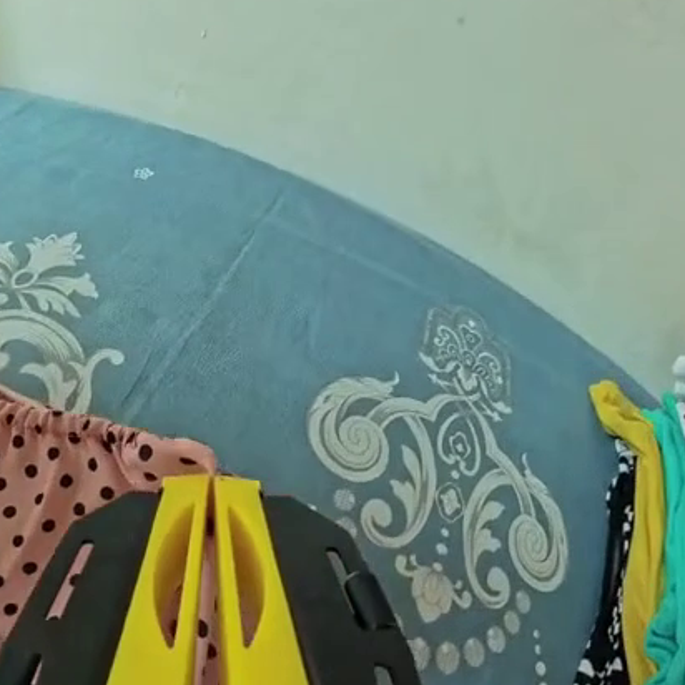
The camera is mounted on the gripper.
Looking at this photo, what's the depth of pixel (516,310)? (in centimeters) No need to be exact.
65 cm

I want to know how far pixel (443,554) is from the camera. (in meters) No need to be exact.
0.34 m

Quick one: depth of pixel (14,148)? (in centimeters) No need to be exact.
53 cm

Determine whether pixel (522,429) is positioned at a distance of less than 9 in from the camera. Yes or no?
No

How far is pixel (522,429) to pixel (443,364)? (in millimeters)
108 mm

